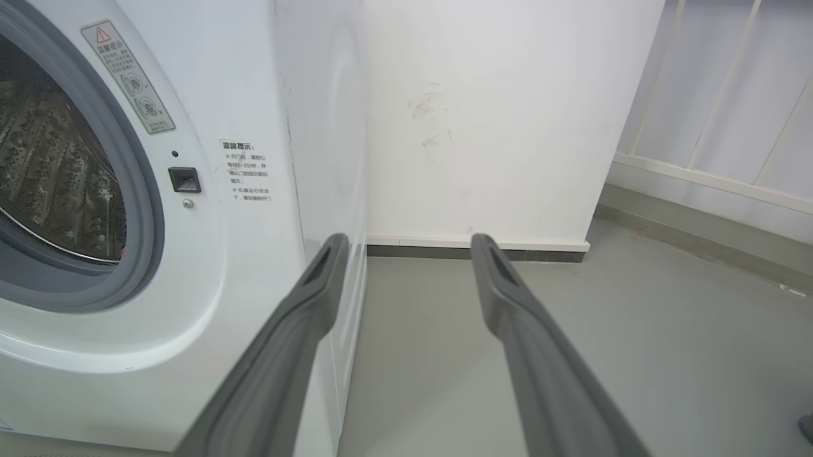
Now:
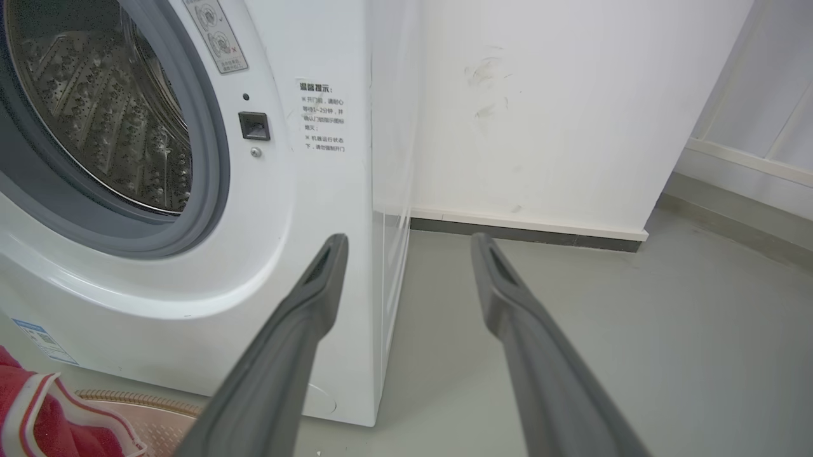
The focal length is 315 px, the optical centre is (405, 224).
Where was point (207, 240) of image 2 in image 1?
[146, 288]
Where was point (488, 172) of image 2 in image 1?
[438, 197]
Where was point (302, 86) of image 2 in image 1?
[225, 145]
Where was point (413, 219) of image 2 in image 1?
[369, 247]
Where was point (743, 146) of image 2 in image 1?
[667, 158]
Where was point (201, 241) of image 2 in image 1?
[141, 290]
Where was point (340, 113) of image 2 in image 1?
[263, 167]
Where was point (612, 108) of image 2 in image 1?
[543, 133]
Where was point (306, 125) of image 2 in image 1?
[232, 179]
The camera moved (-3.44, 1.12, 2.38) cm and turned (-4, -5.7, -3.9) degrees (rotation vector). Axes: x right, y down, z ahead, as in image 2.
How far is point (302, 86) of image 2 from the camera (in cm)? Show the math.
In image 1: (225, 145)
Lens distortion: small
Without the rotation = (225, 145) rotated by (4, 5.7, 3.9) degrees = (267, 115)
Shift in x = 267 - 302 = -35 px
Pixels from centre = 267 - 405 = -138 px
Depth = (focal length * move right - pixels from centre * move ahead) / shift = (315 * (-3.44) - (-138) * 2.38) / (-35) = (-1083.6 - (-328.44)) / (-35) = -755.16 / (-35) = 21.6 cm
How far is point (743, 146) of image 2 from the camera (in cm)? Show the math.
In image 1: (667, 158)
Lens distortion: too large to triangulate
Depth by eye: about 110.0 cm
